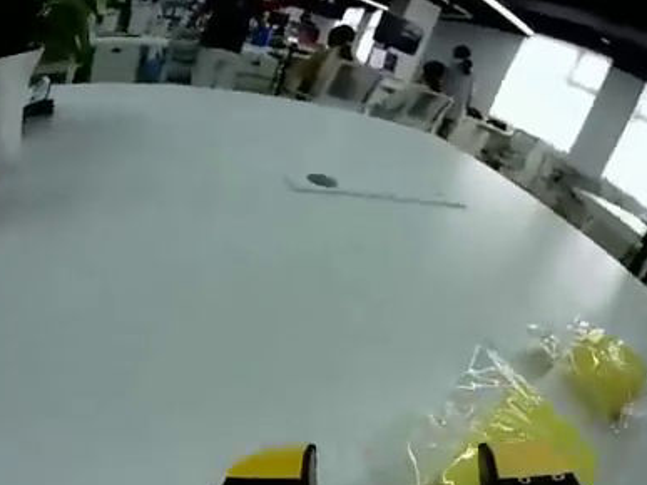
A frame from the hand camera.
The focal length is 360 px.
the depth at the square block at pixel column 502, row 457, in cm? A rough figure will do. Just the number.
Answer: 8
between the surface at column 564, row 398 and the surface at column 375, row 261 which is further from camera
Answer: surface at column 375, row 261
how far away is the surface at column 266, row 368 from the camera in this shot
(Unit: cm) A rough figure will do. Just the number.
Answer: 18
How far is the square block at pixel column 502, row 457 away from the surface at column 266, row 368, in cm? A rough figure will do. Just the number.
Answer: 13
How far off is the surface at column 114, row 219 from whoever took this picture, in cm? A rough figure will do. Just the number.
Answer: 26
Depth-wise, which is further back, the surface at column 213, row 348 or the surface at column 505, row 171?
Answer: surface at column 505, row 171
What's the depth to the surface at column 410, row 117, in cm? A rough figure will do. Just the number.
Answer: 290
